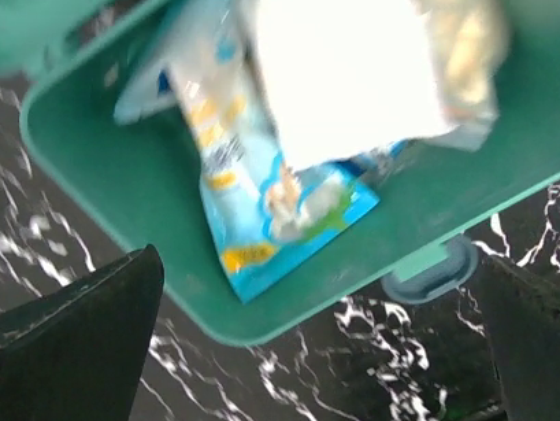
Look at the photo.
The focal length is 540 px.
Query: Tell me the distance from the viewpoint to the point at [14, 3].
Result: 9.1 in
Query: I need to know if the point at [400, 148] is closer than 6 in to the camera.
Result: No
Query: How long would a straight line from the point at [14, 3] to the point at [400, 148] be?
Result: 7.7 in
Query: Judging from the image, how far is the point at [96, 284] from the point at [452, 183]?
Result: 8.1 in
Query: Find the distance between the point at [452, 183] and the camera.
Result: 10.8 in
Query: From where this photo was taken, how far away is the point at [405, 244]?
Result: 10.2 in
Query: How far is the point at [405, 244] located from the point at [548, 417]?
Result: 6.4 in
